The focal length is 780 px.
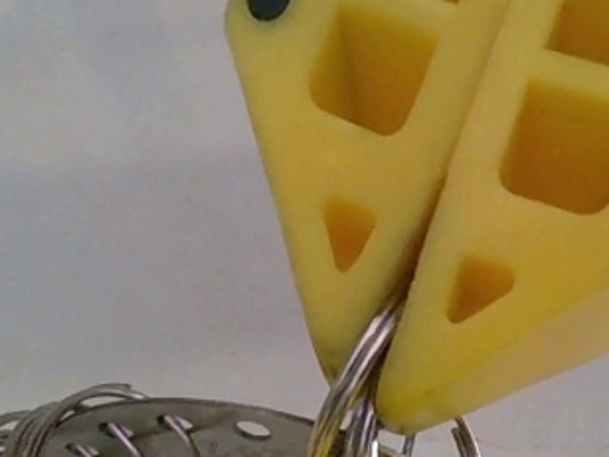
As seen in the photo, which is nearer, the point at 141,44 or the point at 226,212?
the point at 226,212

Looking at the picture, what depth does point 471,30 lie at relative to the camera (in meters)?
0.070

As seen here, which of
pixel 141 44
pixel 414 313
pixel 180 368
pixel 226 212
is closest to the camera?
pixel 414 313

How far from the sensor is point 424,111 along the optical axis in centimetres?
7.0

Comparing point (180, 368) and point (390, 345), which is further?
point (180, 368)

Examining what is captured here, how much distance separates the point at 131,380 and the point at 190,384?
2.5 cm

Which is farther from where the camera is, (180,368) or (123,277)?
(123,277)

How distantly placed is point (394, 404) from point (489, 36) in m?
0.034

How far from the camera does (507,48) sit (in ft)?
0.222

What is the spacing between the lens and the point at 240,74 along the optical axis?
0.249 ft

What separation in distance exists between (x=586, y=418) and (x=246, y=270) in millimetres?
162

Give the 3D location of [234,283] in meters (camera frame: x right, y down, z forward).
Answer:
(-0.030, 0.025, 0.353)

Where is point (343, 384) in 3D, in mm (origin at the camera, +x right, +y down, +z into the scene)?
(3, 14, 69)

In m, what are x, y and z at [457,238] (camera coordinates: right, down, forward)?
(0.013, 0.001, 0.067)

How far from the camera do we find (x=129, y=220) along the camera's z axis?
39.5 cm

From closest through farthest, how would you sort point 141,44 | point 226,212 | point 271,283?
point 271,283 < point 226,212 < point 141,44

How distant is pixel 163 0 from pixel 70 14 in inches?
2.40

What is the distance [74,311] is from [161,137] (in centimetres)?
11.9

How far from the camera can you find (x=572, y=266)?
6.4 centimetres

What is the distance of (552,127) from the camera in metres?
0.069

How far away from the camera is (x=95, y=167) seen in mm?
428

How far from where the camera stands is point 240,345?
0.328 metres

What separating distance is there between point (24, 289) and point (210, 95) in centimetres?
15.2
